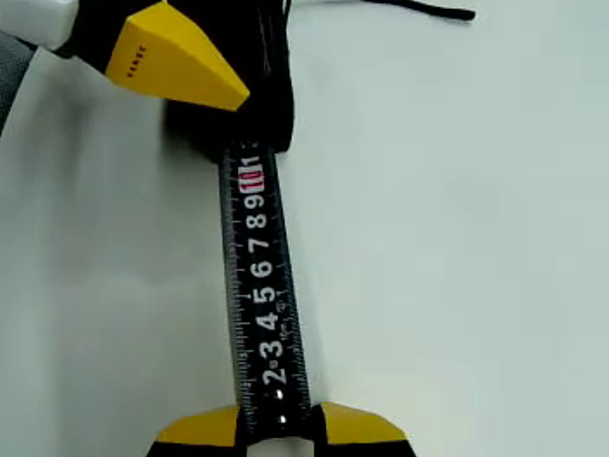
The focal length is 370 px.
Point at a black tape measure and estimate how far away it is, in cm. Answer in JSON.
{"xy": [275, 402], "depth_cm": 11.2}
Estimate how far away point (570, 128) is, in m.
0.166
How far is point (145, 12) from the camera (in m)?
0.095
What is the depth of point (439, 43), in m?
0.195
